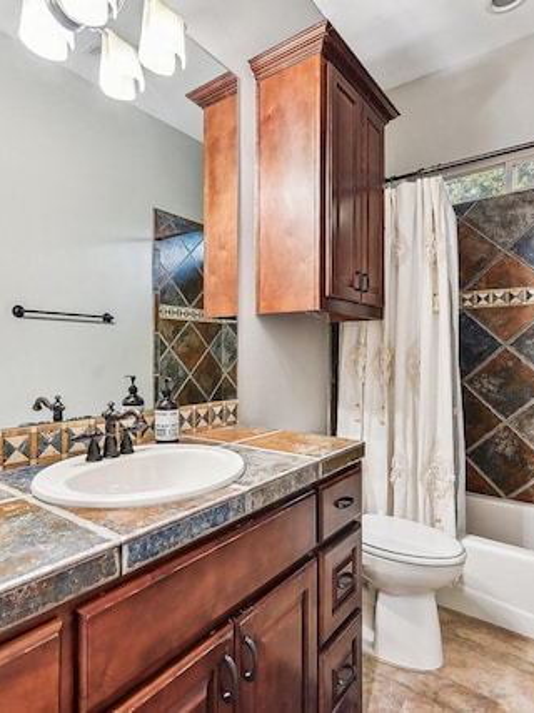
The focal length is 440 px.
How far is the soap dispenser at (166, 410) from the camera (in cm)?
129.2
